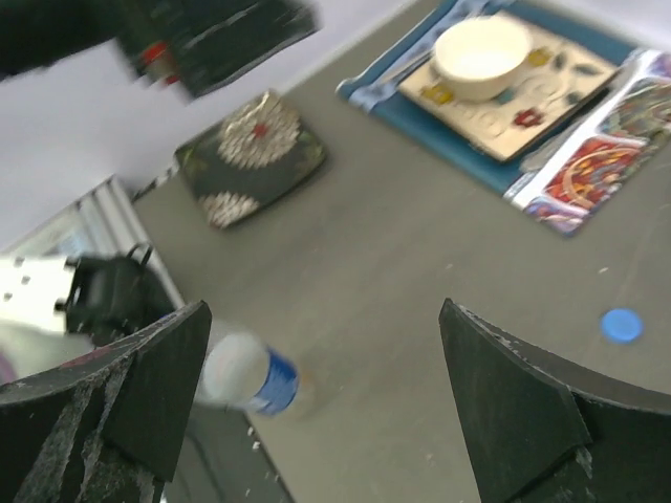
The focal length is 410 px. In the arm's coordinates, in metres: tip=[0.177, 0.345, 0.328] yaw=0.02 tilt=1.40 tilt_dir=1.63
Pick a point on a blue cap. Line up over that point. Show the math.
Blue cap: pixel (621, 324)
Where the gripper would land: (397, 426)
Offset right in the image ≈ 0.228 m
Offset up in the image ≈ 0.085 m
Image right, in the arm's axes = (cos(yaw), sin(yaw)) = (cos(0.02), sin(0.02)) = (1.000, 0.020)
Image up, in the arm's axes = (-sin(yaw), cos(yaw)) = (-0.020, 1.000)
Move = offset right × image right + offset up × image up = 0.228 × (1.000, 0.020) + 0.085 × (-0.020, 1.000) = (0.226, 0.090) m
Goal = tip + move = (0.177, 0.345) + (0.226, 0.090) = (0.403, 0.435) m
Distance to move = √(0.226² + 0.090²) = 0.243 m
Lined up already (within 0.02 m)? 0.243 ≥ 0.02, so no
